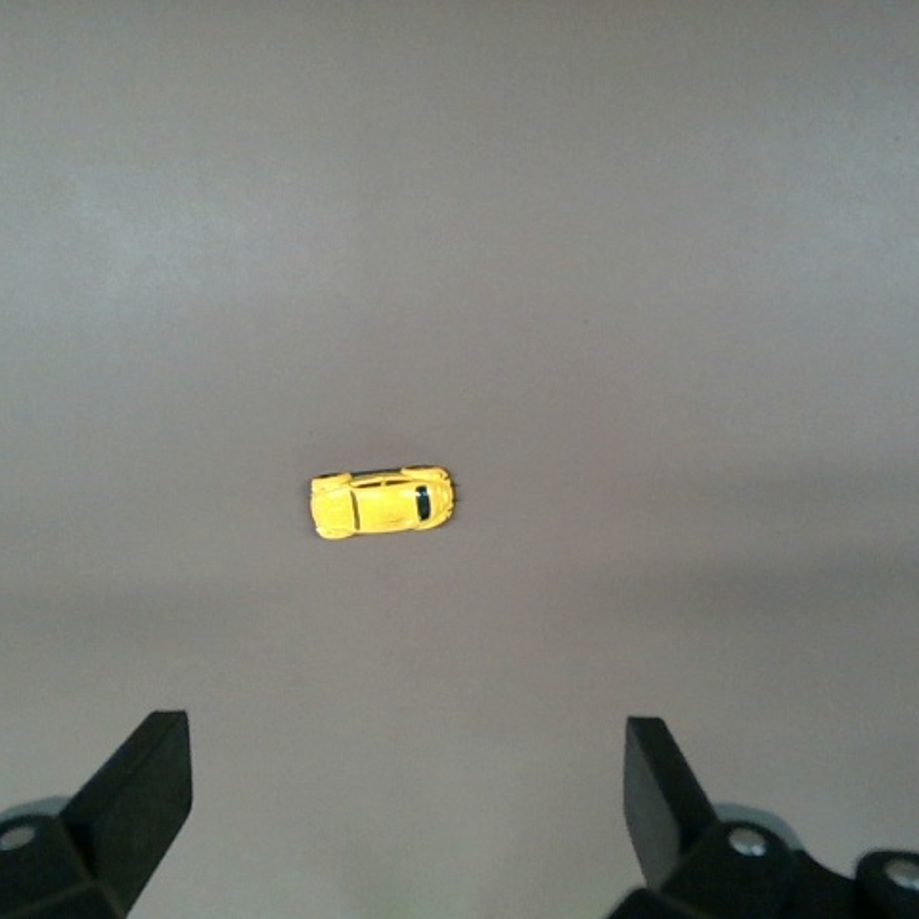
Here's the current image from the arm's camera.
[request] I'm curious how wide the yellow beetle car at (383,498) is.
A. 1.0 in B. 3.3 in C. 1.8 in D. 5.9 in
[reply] C
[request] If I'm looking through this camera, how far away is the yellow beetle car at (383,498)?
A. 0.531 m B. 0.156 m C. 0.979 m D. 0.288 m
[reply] A
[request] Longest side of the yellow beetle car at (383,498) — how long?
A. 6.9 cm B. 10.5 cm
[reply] B
